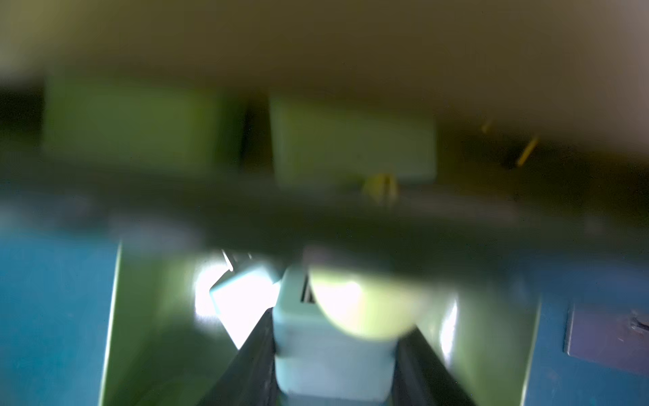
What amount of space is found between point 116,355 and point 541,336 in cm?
34.5

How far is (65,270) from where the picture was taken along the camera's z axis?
0.719 feet

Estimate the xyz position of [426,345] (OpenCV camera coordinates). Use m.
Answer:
(0.036, 0.047, 0.078)

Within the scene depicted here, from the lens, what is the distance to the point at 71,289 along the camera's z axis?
0.218 metres

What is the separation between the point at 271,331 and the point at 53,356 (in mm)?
283

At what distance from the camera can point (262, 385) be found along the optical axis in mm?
74

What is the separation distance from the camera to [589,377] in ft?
0.729

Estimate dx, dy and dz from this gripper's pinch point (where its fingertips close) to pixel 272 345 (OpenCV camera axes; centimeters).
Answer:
(-1.8, -0.2, -1.4)

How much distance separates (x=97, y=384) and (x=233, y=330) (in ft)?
0.685

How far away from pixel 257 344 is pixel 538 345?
0.292 metres

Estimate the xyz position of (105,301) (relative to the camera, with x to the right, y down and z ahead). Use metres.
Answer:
(-0.208, 0.092, 0.218)

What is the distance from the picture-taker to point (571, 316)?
0.738 feet

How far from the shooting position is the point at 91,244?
221mm

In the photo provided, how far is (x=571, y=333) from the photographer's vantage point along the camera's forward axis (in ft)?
0.732

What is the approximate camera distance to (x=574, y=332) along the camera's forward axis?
0.733 feet

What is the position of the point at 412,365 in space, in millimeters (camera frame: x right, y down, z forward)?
(28, 48, 71)

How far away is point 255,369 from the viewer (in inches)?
2.76

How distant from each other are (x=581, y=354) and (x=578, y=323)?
0.090 ft

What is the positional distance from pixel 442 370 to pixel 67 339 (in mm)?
323
